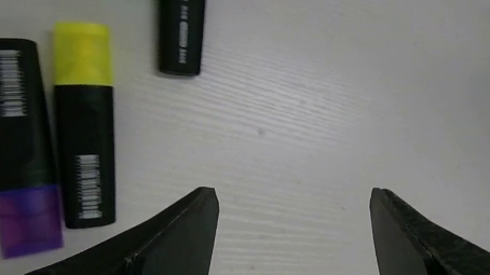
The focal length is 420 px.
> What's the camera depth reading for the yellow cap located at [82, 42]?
I'd say 21.2 cm.
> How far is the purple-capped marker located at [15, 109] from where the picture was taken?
Roughly 19.9 cm.
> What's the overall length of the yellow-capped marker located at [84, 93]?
It measures roughly 10.4 cm.
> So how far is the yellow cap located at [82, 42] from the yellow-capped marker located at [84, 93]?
I get 2.6 cm.
